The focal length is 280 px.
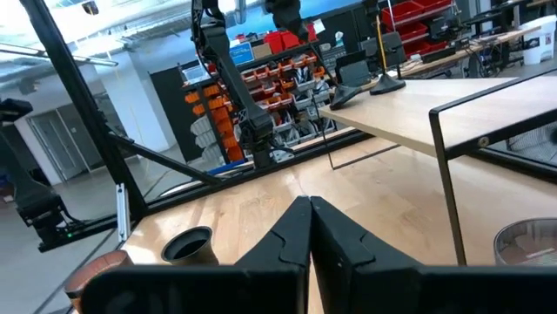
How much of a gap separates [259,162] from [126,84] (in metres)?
4.308

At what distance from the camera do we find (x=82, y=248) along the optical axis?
9.957ft

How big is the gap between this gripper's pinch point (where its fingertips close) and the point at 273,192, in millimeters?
543

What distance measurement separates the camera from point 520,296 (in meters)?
0.034

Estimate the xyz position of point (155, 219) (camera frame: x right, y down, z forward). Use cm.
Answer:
(-32.2, 15.5, 72.2)

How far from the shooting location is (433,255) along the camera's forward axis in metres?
0.325

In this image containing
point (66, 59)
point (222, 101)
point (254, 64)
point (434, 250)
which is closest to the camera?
point (434, 250)

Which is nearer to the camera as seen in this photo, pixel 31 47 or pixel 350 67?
pixel 350 67

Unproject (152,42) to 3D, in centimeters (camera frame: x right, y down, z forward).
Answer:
(-192.7, -176.3, 421.8)

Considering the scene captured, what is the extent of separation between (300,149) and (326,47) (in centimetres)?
360.6

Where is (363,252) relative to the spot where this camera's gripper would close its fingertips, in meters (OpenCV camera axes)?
(0.008, 0.002, -0.047)

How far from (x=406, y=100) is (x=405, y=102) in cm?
1.2

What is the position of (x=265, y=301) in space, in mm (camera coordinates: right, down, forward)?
(-2, 17, 34)

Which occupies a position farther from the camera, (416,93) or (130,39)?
(130,39)

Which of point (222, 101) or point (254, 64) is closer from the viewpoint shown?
point (254, 64)

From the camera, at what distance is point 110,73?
164.81 inches

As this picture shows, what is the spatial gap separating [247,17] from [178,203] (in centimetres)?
396.7

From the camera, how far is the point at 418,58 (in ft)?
8.871

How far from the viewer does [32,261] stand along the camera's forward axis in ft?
10.097

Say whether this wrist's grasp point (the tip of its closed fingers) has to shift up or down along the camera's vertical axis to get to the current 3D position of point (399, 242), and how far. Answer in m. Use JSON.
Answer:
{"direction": "down", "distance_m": 0.090}

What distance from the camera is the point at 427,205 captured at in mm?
416

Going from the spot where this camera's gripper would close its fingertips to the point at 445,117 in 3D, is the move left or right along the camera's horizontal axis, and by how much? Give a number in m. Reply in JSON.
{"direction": "right", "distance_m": 0.170}

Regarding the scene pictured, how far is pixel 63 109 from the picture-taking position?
4.230 m

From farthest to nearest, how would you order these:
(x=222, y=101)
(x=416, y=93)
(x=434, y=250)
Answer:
(x=222, y=101) > (x=416, y=93) > (x=434, y=250)

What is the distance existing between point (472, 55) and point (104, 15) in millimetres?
4426

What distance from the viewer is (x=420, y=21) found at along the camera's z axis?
4255 millimetres

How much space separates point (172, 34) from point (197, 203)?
426.3cm
